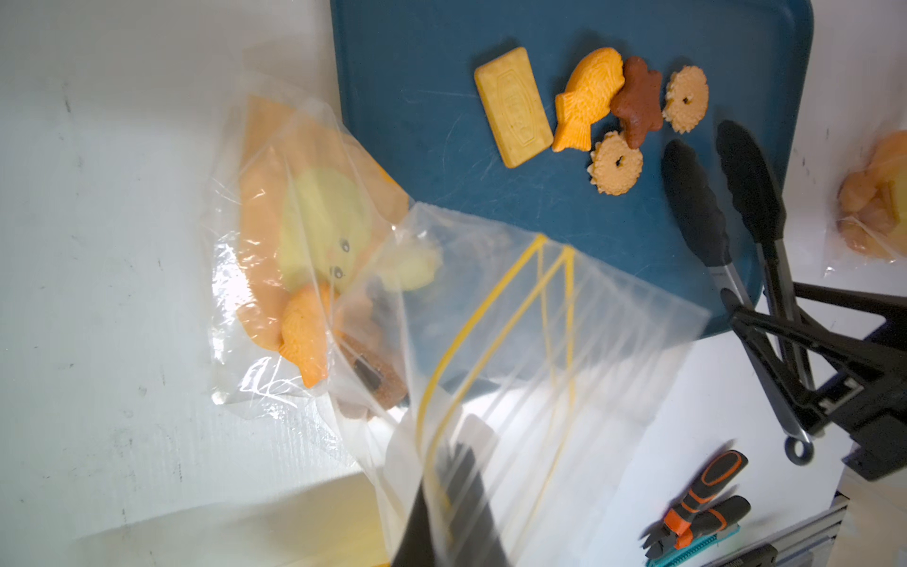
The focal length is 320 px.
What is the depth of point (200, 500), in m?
0.20
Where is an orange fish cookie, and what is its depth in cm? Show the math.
Position in the image: (302, 335)
Endpoints: (301, 374), (312, 283)
Span in pixels = sqrt((312 - 301)**2 + (374 - 283)**2) = 92 px
Actual span ~ 5.1 cm
Distance = focal length * actual span / span in pixels = 320 * 5.1 / 92 = 17.7 cm
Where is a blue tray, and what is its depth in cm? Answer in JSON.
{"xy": [418, 97], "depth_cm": 18.1}
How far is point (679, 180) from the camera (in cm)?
24.1
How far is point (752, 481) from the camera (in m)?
0.42
